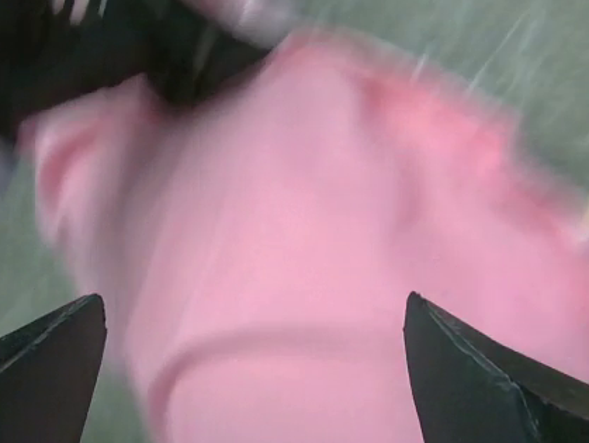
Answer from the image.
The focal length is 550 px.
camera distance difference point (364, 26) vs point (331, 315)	27.5 cm.
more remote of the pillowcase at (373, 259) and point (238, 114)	Point (238, 114).
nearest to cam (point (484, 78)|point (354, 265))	Point (354, 265).
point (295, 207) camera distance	35.2 cm.
